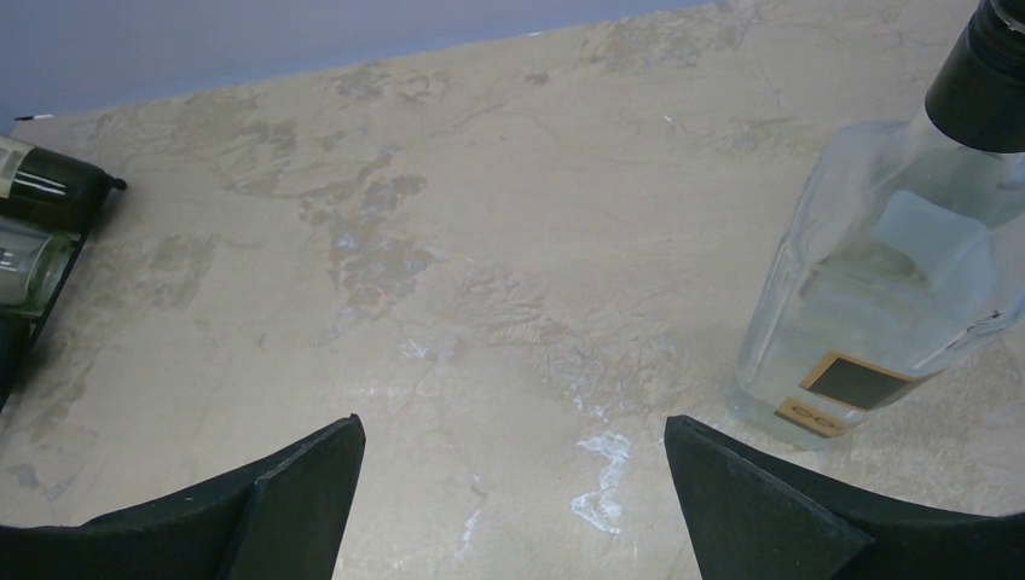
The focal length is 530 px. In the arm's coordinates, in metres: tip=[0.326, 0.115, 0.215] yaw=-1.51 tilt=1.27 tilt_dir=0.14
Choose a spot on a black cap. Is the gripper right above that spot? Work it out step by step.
Black cap: pixel (977, 91)
Spot straight below the gripper: (595, 519)
Offset right in the picture ≈ 0.116 m
Offset up in the picture ≈ 0.052 m
Picture right, in the arm's axes = (cos(yaw), sin(yaw)) = (cos(-1.51), sin(-1.51)) = (0.061, -0.998)
Picture up, in the arm's axes = (-sin(yaw), cos(yaw)) = (0.998, 0.061)
Move = offset right × picture right + offset up × picture up = 0.116 × (0.061, -0.998) + 0.052 × (0.998, 0.061) = (0.059, -0.113) m
Target = tip + move = (0.326, 0.115) + (0.059, -0.113) = (0.385, 0.002) m
Length of the move = √(0.059² + (-0.113)²) = 0.127 m
Lined up (within 0.02 m)? 0.127 ≥ 0.02, so no
